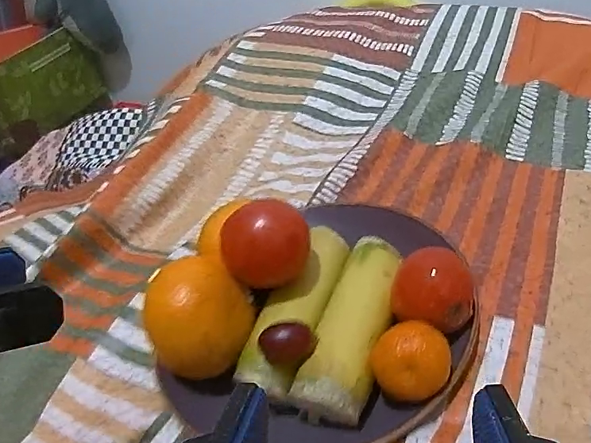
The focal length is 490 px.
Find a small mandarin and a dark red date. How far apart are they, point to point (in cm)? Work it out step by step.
Small mandarin: pixel (411, 360), depth ≈ 22.2 cm
Dark red date: pixel (288, 340), depth ≈ 23.1 cm
Difference in the image plane ≈ 5.8 cm
Depth difference = 23.1 - 22.2 = 0.9 cm
Distance = sqrt(difference in the image plane^2 + depth difference^2) = sqrt(5.8^2 + 0.9^2) = 5.9 cm
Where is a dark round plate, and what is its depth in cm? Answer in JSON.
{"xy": [295, 440], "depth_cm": 23.2}
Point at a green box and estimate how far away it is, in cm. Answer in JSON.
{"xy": [25, 90], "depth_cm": 112.5}
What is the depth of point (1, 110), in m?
1.089
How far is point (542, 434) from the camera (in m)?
0.221
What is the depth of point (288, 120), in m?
0.455
